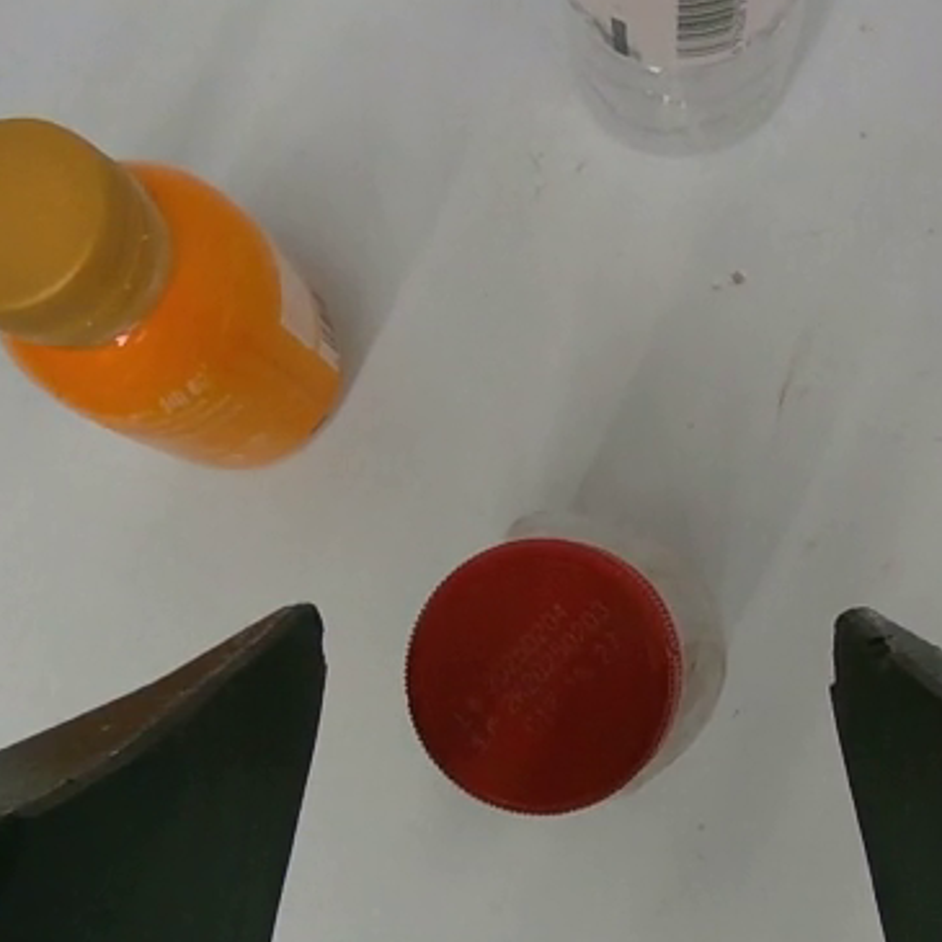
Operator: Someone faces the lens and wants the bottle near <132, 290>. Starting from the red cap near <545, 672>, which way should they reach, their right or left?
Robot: right
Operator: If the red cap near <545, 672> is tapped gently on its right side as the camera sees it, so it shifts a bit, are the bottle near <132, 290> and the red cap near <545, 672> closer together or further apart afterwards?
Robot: closer together
